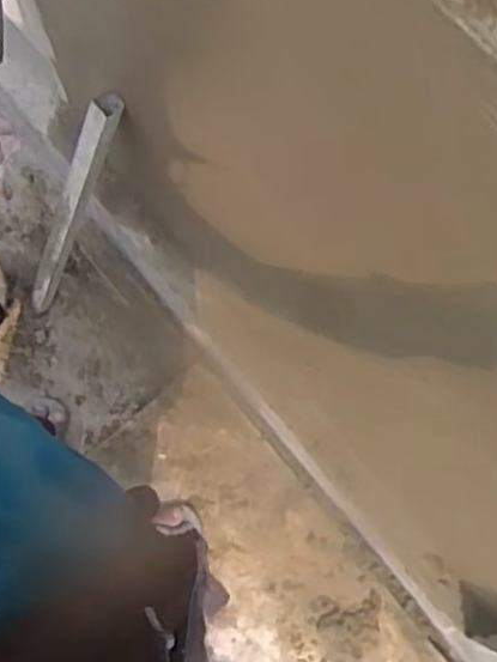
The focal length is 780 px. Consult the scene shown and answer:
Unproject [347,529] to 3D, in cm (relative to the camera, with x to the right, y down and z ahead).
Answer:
(16.0, 32.4, 131.0)

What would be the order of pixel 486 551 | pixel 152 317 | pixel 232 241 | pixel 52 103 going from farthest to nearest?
pixel 152 317
pixel 52 103
pixel 486 551
pixel 232 241

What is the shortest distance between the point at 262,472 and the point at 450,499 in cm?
32.9

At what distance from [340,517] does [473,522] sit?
26.3 cm

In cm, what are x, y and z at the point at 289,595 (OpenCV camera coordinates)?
(6.4, 42.9, 130.3)

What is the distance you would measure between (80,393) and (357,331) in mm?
676

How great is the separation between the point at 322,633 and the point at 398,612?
12.4 centimetres

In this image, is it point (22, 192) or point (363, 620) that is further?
point (22, 192)

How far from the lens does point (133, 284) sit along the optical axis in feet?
4.536

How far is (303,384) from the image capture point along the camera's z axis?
1.173 metres

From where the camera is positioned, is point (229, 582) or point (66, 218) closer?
point (66, 218)

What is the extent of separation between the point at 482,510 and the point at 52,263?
747 millimetres

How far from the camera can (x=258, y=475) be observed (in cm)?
132.9

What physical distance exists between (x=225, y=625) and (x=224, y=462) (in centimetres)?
26.0

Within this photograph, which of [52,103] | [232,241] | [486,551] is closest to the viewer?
[232,241]

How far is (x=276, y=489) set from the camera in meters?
1.325

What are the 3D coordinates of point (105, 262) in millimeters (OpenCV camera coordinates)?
(-259, -124, 1396)

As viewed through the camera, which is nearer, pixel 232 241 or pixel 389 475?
pixel 232 241

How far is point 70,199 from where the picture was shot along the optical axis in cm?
108.5

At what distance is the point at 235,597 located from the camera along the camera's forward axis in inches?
51.59

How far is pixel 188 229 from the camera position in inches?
42.32

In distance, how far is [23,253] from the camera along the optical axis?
142.2 cm

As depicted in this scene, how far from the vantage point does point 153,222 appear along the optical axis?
1.184 metres
